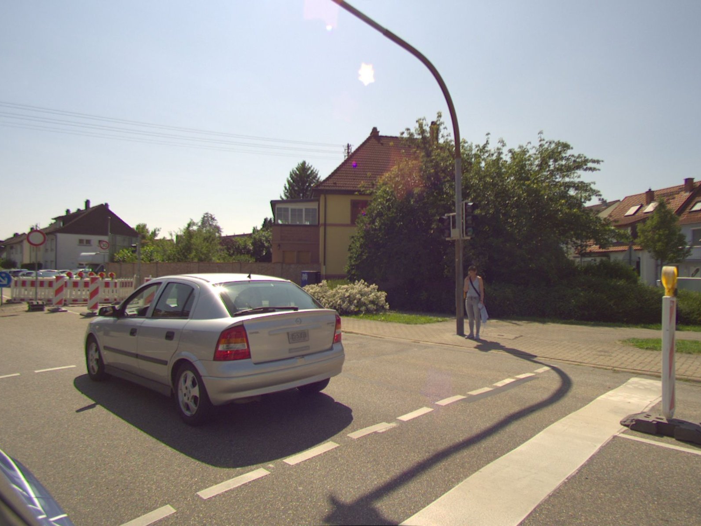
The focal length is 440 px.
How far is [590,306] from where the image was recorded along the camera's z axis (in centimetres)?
1431

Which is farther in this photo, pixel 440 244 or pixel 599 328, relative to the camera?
pixel 440 244

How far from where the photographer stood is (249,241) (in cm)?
5012

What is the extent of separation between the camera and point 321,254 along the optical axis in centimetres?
2716

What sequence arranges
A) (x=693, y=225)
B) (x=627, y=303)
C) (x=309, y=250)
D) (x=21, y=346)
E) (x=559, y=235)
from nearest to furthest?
(x=21, y=346)
(x=627, y=303)
(x=559, y=235)
(x=309, y=250)
(x=693, y=225)

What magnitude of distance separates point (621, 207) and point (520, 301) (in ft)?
129

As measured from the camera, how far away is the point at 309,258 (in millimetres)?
28403

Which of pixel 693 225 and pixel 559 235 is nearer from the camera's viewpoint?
pixel 559 235

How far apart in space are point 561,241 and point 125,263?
30.7 metres

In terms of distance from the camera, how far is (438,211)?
1740 cm

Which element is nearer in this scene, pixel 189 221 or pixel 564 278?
pixel 564 278

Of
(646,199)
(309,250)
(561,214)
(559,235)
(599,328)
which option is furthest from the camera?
(646,199)

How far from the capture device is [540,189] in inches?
583

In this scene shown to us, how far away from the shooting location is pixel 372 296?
14.7 m

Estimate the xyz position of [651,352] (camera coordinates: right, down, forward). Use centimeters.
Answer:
(565, 164, 796)

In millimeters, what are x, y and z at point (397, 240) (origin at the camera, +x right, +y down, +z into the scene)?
(1964, -911, 17983)

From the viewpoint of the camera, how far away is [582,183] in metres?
19.1

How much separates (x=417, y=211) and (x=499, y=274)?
4.31 meters

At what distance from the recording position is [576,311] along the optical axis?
47.1 feet

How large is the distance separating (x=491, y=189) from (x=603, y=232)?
4.94m

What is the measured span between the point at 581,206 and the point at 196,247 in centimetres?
2793

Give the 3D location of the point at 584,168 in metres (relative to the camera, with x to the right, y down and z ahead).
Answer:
(9.39, -3.66, 17.12)

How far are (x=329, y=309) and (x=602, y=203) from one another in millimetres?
18748
